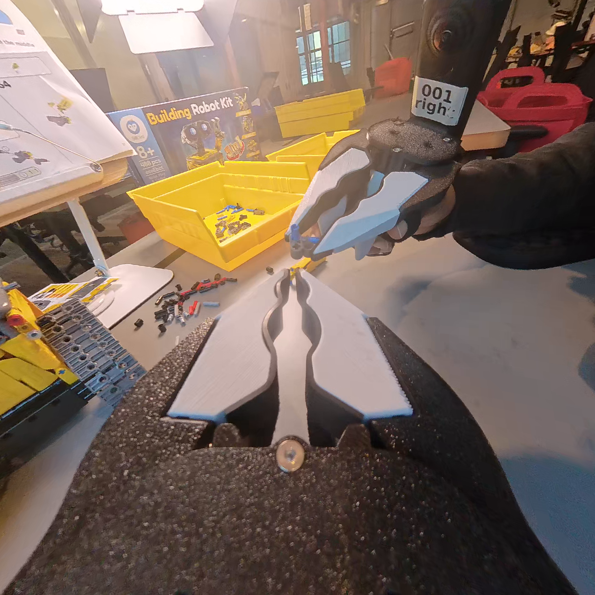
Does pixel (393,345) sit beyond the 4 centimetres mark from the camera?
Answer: yes
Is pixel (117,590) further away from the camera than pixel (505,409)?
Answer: no
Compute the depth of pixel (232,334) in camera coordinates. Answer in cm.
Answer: 8.9 centimetres
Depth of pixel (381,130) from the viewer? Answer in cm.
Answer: 20.5 centimetres
